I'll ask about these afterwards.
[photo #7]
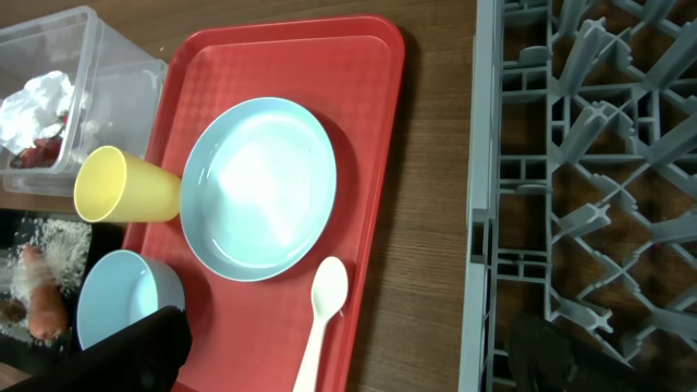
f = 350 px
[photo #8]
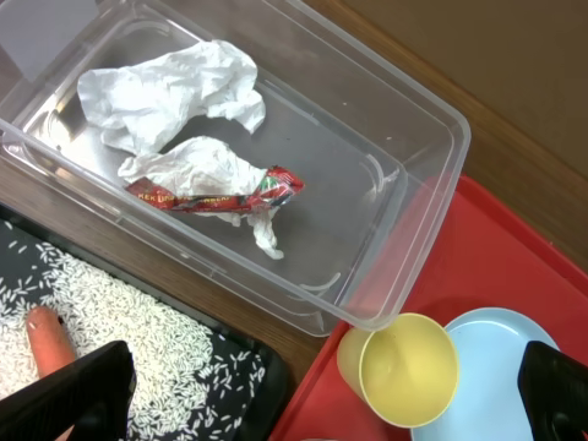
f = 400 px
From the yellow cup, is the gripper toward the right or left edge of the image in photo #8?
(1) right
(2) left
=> 2
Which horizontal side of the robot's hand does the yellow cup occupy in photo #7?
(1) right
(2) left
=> 2
